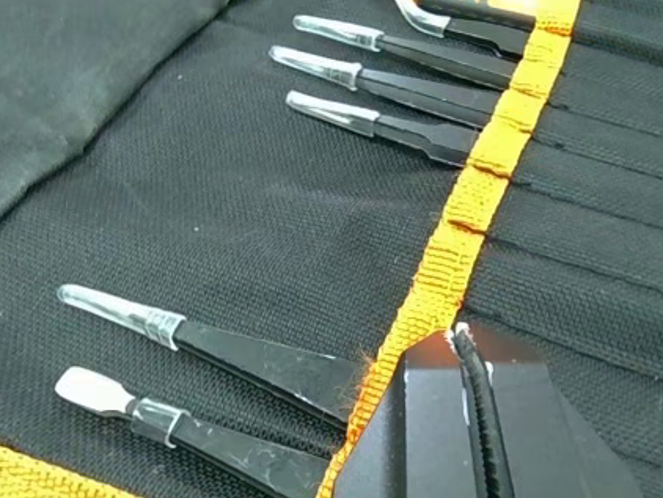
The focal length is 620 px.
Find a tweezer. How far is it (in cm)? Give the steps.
Pixel: (468, 106)
Edges: (298, 70), (491, 111)
Size in pixels = √((491 - 298)² + (111 - 70)²) = 197 px
Real size ≈ 5.0 cm
Distance from the camera = focal length × real size / size in pixels = 620 × 5.0 / 197 = 15.7 cm
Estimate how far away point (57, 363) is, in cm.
11.0
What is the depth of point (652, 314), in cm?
10.8
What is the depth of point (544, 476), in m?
0.062
